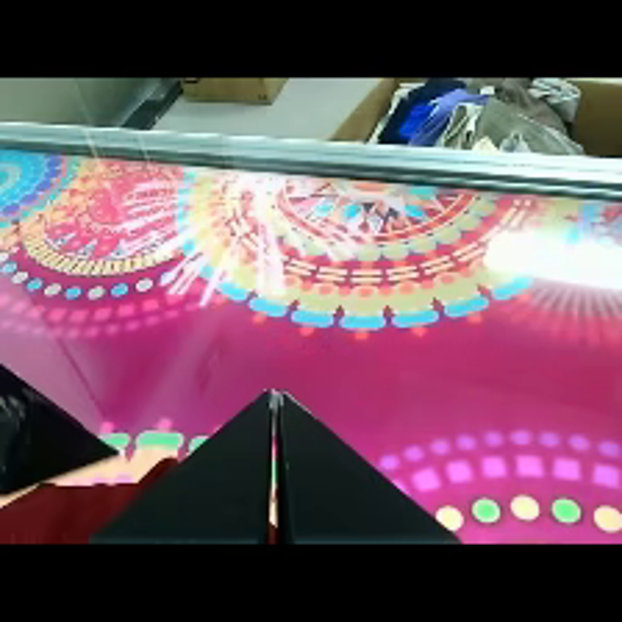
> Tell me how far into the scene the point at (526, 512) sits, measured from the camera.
51.3 cm.
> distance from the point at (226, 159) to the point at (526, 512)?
69.9 cm.
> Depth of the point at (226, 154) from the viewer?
99.5 cm.
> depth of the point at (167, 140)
105.8 cm.
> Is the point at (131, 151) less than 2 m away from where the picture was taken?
Yes.
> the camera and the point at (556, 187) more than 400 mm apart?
Yes.
